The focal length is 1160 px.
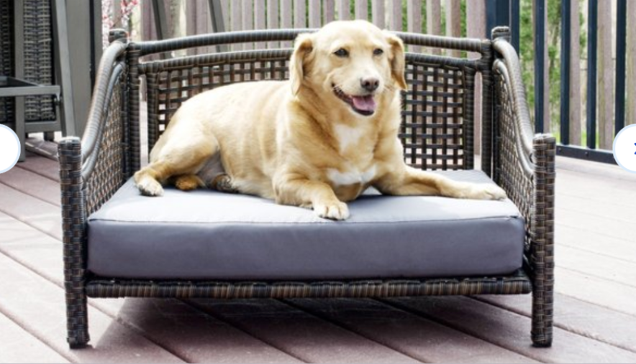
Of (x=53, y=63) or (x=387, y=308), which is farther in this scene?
(x=53, y=63)

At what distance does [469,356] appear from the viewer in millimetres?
2623

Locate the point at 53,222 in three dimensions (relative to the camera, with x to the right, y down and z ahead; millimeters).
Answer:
(-914, 140, 4016)

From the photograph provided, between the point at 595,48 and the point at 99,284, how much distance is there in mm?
3197

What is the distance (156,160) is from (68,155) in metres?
0.64

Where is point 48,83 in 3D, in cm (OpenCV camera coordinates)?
(-132, -48, 569)

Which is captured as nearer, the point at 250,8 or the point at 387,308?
the point at 387,308

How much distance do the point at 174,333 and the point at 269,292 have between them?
297 mm

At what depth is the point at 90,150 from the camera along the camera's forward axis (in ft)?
9.16

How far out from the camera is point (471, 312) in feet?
9.73

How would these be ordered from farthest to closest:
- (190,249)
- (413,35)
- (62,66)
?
1. (62,66)
2. (413,35)
3. (190,249)

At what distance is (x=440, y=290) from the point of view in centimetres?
267

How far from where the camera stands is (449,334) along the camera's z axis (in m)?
2.79

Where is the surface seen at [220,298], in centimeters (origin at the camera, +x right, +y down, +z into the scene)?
(-23, 28, 279)

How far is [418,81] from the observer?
357 centimetres

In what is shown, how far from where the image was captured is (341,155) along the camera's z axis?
2.99 m

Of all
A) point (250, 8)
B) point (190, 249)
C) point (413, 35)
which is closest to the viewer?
point (190, 249)

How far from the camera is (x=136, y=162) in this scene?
3428mm

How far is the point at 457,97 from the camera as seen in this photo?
357 cm

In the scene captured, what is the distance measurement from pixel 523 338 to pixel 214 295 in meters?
0.74

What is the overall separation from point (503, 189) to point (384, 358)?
31.4 inches

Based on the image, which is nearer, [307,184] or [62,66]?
[307,184]

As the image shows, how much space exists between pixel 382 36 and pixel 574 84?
265cm
